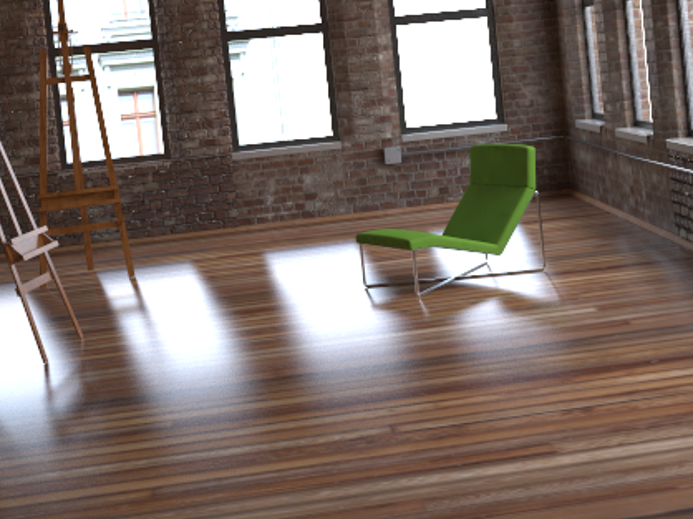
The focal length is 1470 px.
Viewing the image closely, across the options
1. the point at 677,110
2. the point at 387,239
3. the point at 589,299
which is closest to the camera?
the point at 589,299

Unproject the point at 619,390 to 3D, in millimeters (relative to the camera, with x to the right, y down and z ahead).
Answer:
(1109, 535, 5980)

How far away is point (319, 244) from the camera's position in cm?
1157

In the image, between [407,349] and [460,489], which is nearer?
[460,489]

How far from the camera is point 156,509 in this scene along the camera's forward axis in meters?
5.18

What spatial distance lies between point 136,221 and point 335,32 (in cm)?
237

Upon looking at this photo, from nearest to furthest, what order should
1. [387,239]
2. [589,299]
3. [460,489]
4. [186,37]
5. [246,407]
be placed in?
[460,489]
[246,407]
[589,299]
[387,239]
[186,37]

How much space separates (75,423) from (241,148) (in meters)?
6.74

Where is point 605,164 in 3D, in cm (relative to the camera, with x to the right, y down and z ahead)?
(207, -75, 1161)

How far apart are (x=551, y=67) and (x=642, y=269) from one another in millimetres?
4603

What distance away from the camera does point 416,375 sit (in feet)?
22.0

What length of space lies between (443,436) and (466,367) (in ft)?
3.73

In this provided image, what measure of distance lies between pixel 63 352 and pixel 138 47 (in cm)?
522

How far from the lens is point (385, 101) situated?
42.6ft

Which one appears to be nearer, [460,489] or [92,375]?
[460,489]

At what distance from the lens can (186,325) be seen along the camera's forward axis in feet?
28.4

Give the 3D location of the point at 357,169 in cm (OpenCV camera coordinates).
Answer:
(10, -79, 1304)

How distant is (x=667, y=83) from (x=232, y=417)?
15.0 ft

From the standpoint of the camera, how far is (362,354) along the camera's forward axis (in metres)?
7.30

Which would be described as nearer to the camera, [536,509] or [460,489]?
[536,509]

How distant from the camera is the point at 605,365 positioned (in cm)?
643

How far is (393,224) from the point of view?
12302mm

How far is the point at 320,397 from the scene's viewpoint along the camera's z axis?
6507mm
